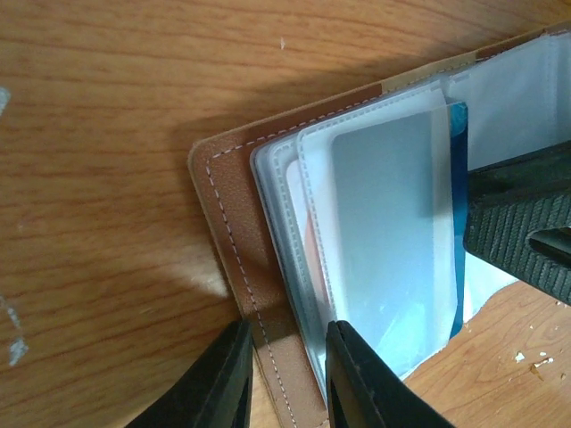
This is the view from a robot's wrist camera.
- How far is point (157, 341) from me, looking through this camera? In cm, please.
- 8.4 cm or so.
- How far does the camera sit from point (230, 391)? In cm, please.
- It's roughly 7.2 cm from the lens.
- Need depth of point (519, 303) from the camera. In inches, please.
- Looks like 7.5 in.
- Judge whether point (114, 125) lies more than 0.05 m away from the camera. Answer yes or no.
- Yes
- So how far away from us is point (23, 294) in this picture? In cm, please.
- Point (23, 294) sits about 6.8 cm away.
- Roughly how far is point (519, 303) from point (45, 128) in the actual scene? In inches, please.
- Straight line: 8.8 in.
